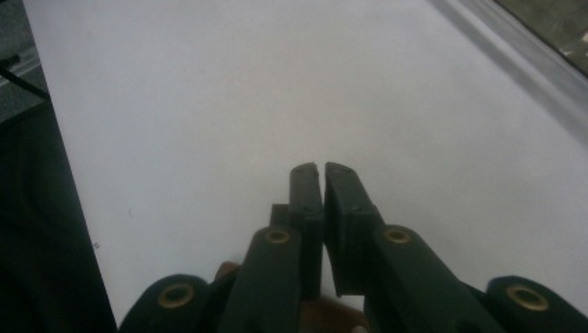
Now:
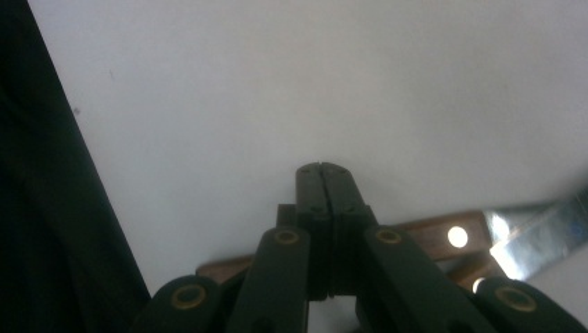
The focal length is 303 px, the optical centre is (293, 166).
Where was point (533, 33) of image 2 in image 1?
[482, 177]
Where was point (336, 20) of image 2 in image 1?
[319, 160]
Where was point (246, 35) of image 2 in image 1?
[243, 170]
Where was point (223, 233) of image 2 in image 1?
out of view
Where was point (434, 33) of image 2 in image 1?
[402, 174]
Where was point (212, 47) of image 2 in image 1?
[214, 180]
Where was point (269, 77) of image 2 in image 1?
[262, 209]
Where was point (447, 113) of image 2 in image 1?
hidden
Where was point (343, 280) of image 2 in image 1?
on the gripper
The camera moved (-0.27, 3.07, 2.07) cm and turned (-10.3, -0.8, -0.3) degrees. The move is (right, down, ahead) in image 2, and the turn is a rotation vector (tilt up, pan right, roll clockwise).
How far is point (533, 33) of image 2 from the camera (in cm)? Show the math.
In image 1: (482, 177)
Lens distortion: small
Corrected for the turn = (482, 177) rotated by (10.3, 0.8, 0.3) degrees = (490, 123)
Disparity in y = 123 − 33 = 90 px
Pixels from centre = 123 − 166 = -43 px
Depth = (focal length × move down − pixels from centre × move ahead) ÷ disparity = (303 × 3.07 − (-43) × 2.07) ÷ 90 = (930.21 − (-89.01)) ÷ 90 = 1019.22 ÷ 90 = 11.3 cm
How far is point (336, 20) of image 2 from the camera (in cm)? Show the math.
In image 1: (319, 160)
Lens distortion: small
Corrected for the turn = (319, 160) rotated by (10.3, 0.8, 0.3) degrees = (324, 105)
Disparity in y = 105 − 20 = 85 px
Pixels from centre = 105 − 166 = -61 px
Depth = (focal length × move down − pixels from centre × move ahead) ÷ disparity = (303 × 3.07 − (-61) × 2.07) ÷ 85 = (930.21 − (-126.27)) ÷ 85 = 1056.48 ÷ 85 = 12.4 cm
